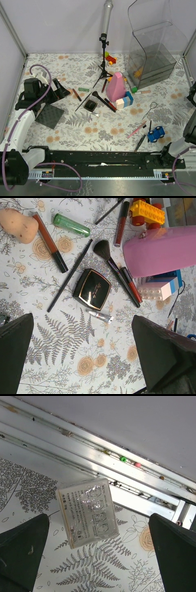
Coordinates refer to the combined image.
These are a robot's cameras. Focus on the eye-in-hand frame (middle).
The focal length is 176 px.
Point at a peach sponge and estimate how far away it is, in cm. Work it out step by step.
Location: (17, 224)
Endpoints: (9, 234), (22, 214)
Span in pixels = sqrt((22 - 9)^2 + (234 - 214)^2) = 24 px
Actual span ≈ 3.1 cm
Distance from the camera = focal length * actual span / span in pixels = 176 * 3.1 / 24 = 22.7 cm
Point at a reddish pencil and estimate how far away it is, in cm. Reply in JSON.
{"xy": [49, 241], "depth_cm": 28.2}
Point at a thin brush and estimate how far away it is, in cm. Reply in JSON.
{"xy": [70, 275], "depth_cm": 31.7}
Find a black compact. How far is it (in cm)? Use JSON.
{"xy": [92, 288], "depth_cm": 32.9}
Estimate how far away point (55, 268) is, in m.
0.303
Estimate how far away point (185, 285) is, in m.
0.590
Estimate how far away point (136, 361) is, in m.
0.454
